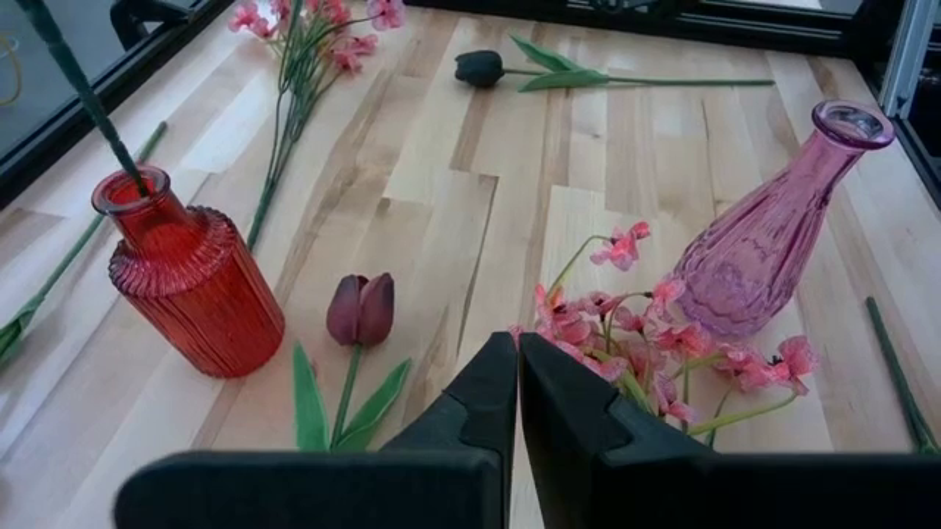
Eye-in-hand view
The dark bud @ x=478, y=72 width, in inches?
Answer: Best guess: 1.7 in.
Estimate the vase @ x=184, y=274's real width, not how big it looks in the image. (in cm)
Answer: It's about 5.9 cm across.
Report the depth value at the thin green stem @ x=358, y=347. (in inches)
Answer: Depth: 11.6 in.
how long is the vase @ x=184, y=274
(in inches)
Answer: It's about 5.1 in long.
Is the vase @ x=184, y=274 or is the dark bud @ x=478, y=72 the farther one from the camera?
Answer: I think the dark bud.
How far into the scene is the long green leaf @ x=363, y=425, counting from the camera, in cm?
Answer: 26.4 cm.
